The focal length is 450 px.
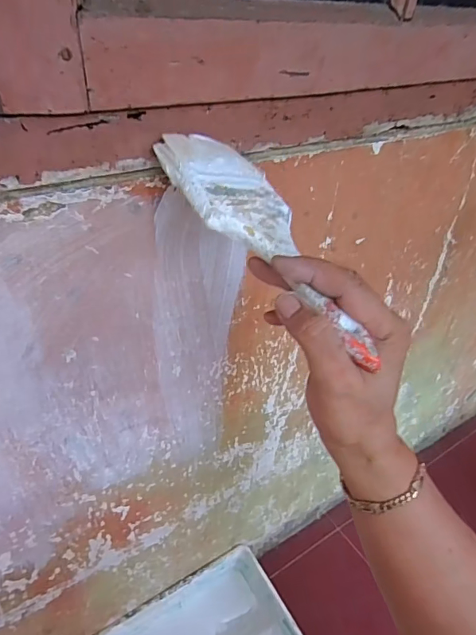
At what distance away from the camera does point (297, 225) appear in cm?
44.6

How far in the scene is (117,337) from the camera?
1.309 ft

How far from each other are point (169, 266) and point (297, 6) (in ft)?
0.72

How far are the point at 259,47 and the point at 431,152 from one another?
26.9 centimetres

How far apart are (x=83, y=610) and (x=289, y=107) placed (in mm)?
657

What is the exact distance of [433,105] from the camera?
0.46 m

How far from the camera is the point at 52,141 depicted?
0.29 meters

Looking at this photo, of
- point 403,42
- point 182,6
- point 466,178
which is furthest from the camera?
point 466,178

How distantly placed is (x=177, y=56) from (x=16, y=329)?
0.750 ft

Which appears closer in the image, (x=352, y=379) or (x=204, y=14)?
(x=352, y=379)

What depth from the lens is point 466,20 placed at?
41.4cm

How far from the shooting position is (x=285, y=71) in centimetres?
34.5

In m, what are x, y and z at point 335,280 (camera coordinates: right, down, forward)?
(0.056, -0.021, 0.258)

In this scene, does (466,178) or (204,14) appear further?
(466,178)

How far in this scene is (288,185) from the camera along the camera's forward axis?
413 mm

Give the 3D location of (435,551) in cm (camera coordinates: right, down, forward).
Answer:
(11.6, 13.8, 26.5)

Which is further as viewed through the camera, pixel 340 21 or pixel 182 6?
pixel 340 21

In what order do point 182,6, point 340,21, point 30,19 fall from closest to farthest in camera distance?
point 30,19
point 182,6
point 340,21

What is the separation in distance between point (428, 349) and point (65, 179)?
0.67 m

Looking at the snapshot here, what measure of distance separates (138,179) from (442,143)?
0.36 meters

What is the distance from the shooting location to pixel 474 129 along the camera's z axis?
20.61 inches

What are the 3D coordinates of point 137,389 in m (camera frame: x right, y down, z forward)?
(-0.100, 0.072, 0.447)

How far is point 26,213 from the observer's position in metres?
0.30
